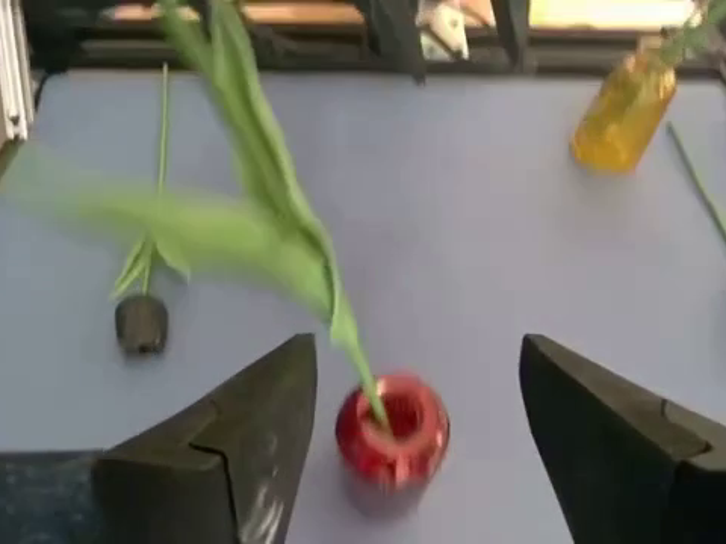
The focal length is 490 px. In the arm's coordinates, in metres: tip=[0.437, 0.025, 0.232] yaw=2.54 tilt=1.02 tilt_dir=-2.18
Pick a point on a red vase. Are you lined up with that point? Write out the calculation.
Red vase: at (390, 461)
Where the gripper would land if it went straight down: (397, 491)
Offset right in the image ≈ -0.003 m
Offset up in the image ≈ 0.009 m
Image right, in the arm's axes = (cos(yaw), sin(yaw)) = (cos(2.54), sin(2.54)) = (-0.824, 0.566)
Image up, in the arm's axes = (-sin(yaw), cos(yaw)) = (-0.566, -0.824)
Move = offset right * image right + offset up * image up = -0.003 * (-0.824, 0.566) + 0.009 * (-0.566, -0.824) = (-0.003, -0.009) m
New position = tip + move = (0.437, 0.025) + (-0.003, -0.009) = (0.434, 0.016) m
Length of the move = sqrt((-0.003)^2 + (-0.009)^2) = 0.009 m
Lined up (within 0.02 m)? 0.009 < 0.02, so yes
